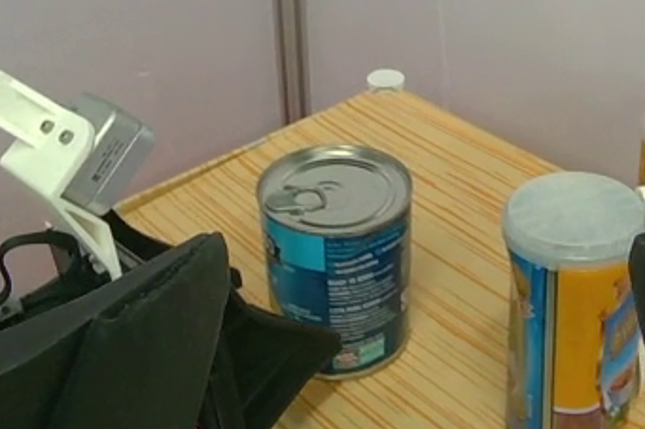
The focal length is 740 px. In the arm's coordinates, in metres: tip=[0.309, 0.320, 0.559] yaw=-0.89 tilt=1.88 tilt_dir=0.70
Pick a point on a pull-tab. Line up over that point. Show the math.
Pull-tab: at (296, 201)
Where the gripper would land: below the picture
Offset right in the picture ≈ -0.069 m
Offset up in the picture ≈ 0.206 m
Picture right, in the arm's axes = (cos(yaw), sin(yaw)) = (cos(-0.89), sin(-0.89)) = (0.629, -0.777)
Picture up, in the arm's axes = (-sin(yaw), cos(yaw)) = (0.777, 0.629)
Move = offset right × picture right + offset up × picture up = -0.069 × (0.629, -0.777) + 0.206 × (0.777, 0.629) = (0.117, 0.183) m
New position = tip + move = (0.309, 0.320) + (0.117, 0.183) = (0.426, 0.503) m
Length of the move = √(0.117² + 0.183²) = 0.217 m
Lined up already (within 0.02 m)? 0.217 ≥ 0.02, so no
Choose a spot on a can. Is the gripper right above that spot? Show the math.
Can: at (333, 201)
Where the gripper would land: below the picture
Offset right in the picture ≈ -0.049 m
Offset up in the picture ≈ 0.208 m
Picture right, in the arm's axes = (cos(yaw), sin(yaw)) = (cos(-0.89), sin(-0.89)) = (0.629, -0.777)
Picture up, in the arm's axes = (-sin(yaw), cos(yaw)) = (0.777, 0.629)
Move = offset right × picture right + offset up × picture up = -0.049 × (0.629, -0.777) + 0.208 × (0.777, 0.629) = (0.131, 0.169) m
New position = tip + move = (0.309, 0.320) + (0.131, 0.169) = (0.440, 0.489) m
Length of the move = √(0.131² + 0.169²) = 0.214 m
Lined up (within 0.02 m)? 0.214 ≥ 0.02, so no
